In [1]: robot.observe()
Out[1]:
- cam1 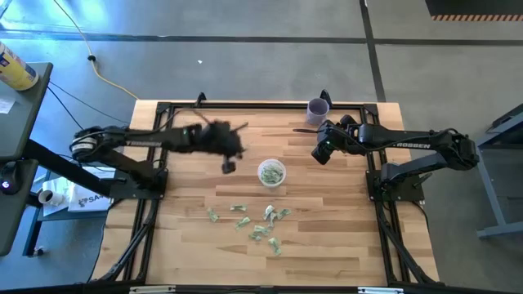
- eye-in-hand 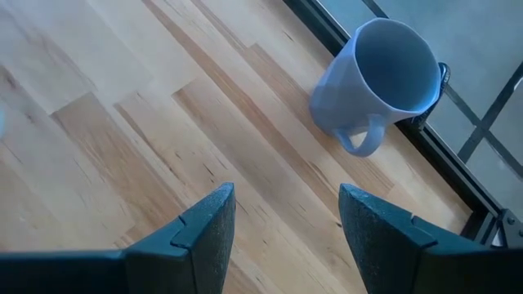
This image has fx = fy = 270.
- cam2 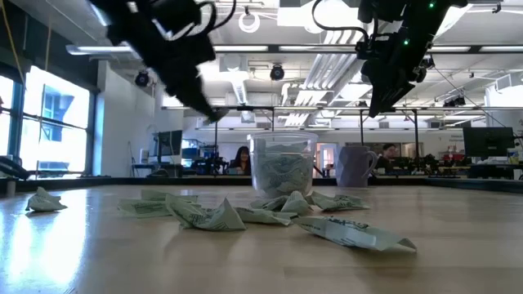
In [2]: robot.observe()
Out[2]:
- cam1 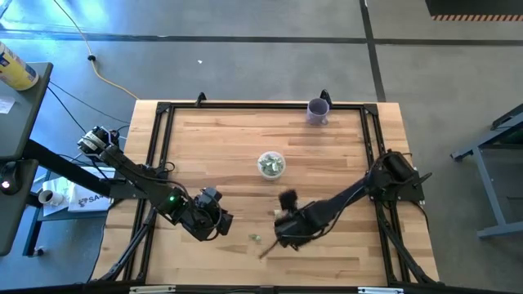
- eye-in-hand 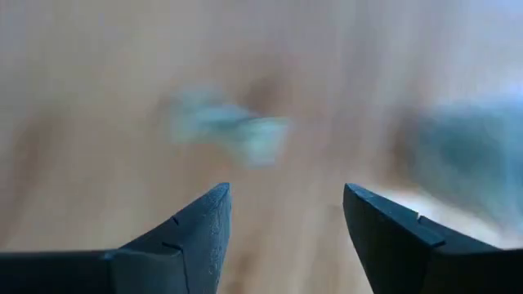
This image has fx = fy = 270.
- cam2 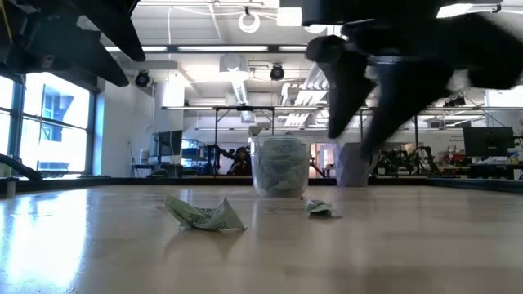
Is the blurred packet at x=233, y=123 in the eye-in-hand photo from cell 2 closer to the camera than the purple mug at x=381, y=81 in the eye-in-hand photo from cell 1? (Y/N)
Y
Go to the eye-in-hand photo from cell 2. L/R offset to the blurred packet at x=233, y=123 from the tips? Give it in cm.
3.0 left
